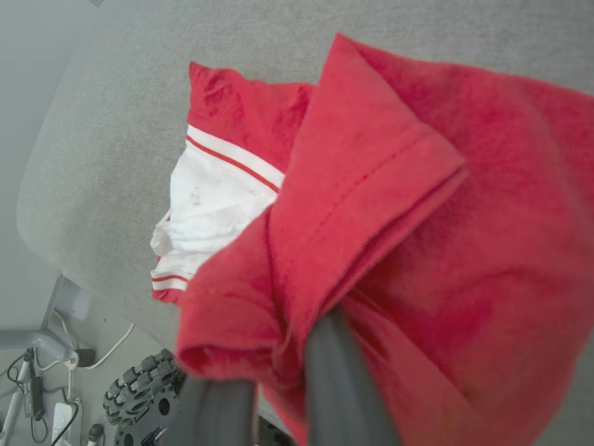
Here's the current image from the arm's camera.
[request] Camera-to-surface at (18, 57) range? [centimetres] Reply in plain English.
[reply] 68.2 cm from the camera.
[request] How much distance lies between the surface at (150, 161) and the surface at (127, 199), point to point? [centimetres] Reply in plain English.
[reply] Around 4.9 cm, point to point.
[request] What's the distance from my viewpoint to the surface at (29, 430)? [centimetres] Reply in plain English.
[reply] I'd say 84.2 cm.
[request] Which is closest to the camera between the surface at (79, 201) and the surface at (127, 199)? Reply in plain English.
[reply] The closer one is the surface at (127, 199).
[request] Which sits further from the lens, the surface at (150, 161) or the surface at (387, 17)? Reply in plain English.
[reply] It would be the surface at (150, 161).
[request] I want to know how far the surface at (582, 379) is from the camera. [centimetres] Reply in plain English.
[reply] Its depth is about 13.2 cm.
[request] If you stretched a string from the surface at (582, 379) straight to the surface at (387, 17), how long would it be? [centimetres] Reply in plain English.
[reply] The distance is about 23.2 cm.
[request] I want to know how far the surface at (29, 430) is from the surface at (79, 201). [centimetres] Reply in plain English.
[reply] Roughly 100.1 cm.
